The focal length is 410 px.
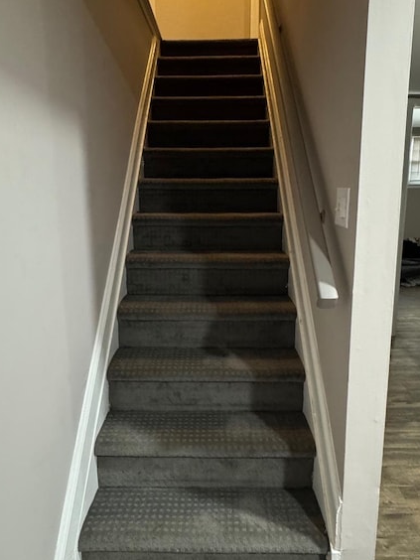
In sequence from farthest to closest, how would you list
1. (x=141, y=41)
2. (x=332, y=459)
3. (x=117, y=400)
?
(x=141, y=41) → (x=117, y=400) → (x=332, y=459)

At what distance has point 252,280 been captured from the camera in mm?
2059

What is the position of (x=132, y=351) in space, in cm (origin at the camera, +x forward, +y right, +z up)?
(192, -36, -33)

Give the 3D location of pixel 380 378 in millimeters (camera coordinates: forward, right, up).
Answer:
(1228, 501, -288)

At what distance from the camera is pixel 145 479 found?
161cm

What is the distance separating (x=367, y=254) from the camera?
1164 mm

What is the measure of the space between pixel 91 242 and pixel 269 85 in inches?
72.3

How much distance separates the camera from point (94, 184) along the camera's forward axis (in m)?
1.66

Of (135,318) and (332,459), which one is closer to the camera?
(332,459)

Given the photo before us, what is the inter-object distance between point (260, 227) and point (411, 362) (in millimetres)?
1891

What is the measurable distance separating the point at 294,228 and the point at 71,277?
3.47 feet

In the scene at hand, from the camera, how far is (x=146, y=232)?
2224mm

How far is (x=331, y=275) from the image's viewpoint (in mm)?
1216

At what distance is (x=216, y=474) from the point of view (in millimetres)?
1575

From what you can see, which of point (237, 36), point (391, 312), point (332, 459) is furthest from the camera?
point (237, 36)

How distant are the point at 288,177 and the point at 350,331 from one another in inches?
43.6

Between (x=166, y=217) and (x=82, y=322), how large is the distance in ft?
2.85

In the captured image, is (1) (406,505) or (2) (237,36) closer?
(1) (406,505)

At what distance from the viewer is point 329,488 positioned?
1.41 metres

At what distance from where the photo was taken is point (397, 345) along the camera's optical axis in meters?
3.58

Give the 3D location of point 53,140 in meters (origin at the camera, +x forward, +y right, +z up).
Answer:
(1.23, -0.47, 0.42)

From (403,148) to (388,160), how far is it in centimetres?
5

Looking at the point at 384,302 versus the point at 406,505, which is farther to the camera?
the point at 406,505
